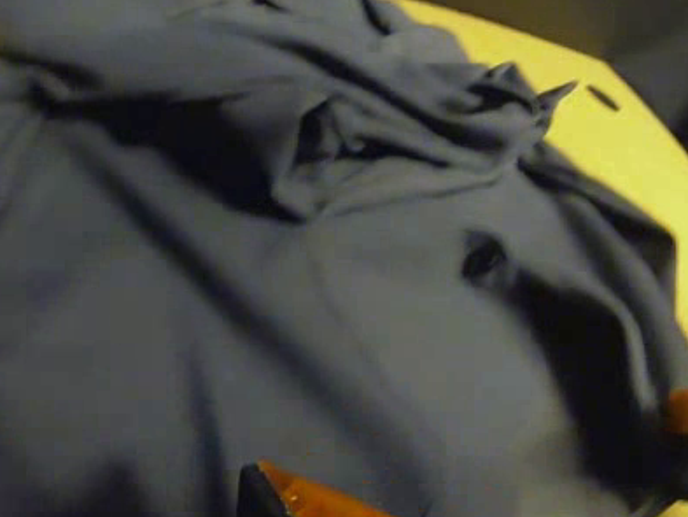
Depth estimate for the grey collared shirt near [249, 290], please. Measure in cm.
24.1
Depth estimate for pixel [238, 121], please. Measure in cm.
24.8
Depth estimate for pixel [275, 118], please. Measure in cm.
25.0
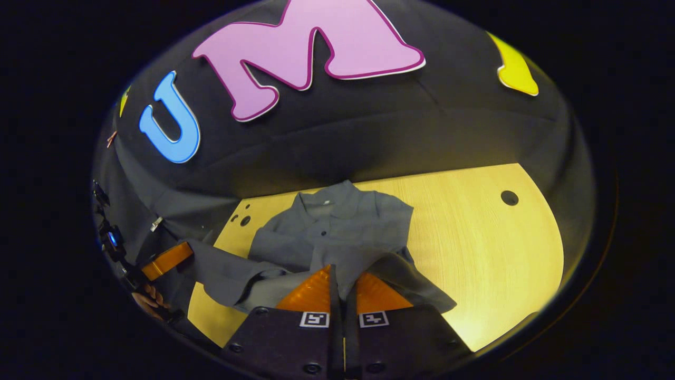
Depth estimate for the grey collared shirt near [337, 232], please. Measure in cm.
38.6
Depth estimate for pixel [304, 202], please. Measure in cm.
49.9
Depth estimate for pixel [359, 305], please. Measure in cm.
7.7
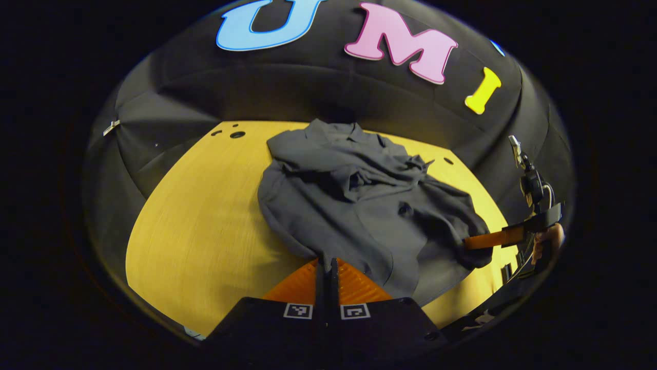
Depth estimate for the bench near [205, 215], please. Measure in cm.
23.9
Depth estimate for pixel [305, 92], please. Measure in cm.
42.8
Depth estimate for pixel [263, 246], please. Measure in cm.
22.2
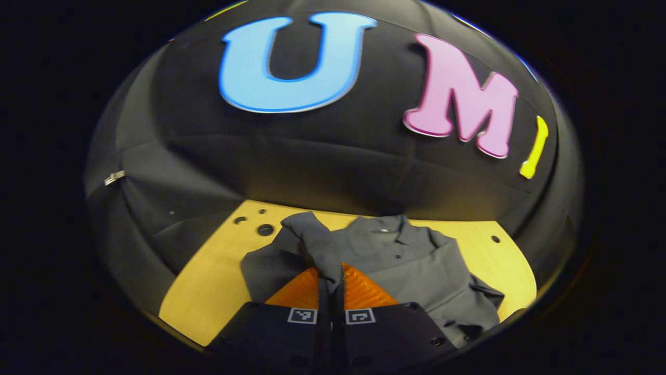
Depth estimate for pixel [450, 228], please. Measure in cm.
46.8
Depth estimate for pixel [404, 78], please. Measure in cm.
22.6
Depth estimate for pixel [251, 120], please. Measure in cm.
29.1
